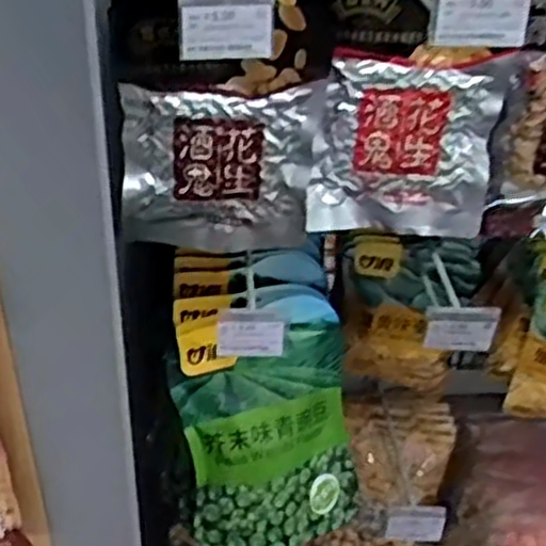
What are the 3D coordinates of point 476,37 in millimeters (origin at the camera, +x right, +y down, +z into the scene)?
(128, -149, 543)

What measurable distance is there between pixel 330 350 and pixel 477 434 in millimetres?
401

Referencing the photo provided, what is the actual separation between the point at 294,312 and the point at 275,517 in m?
0.195

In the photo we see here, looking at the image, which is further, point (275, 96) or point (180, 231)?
point (180, 231)

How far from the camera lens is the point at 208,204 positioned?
2.227ft

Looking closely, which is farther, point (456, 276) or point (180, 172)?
point (456, 276)

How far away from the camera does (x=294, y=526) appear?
748mm

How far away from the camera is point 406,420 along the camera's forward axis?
1.006m

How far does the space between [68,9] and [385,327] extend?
0.609 metres

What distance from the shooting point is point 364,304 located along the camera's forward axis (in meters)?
0.858

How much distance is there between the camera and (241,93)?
24.76 inches

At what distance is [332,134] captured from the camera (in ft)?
2.346

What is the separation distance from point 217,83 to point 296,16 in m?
0.078

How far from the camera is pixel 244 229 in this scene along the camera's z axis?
27.59 inches

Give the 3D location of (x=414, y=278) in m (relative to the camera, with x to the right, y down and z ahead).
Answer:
(0.143, 0.008, 0.840)

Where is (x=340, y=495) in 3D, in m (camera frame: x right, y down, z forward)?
(0.067, 0.222, 0.786)

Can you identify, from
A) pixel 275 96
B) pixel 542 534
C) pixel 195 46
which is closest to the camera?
pixel 195 46

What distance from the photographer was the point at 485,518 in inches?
40.11

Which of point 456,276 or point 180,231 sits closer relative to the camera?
point 180,231

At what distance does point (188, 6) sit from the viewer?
518 millimetres

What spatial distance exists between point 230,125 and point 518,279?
35.9 centimetres

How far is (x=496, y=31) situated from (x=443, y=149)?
18.8 cm

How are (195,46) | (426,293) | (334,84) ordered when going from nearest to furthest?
1. (195,46)
2. (334,84)
3. (426,293)
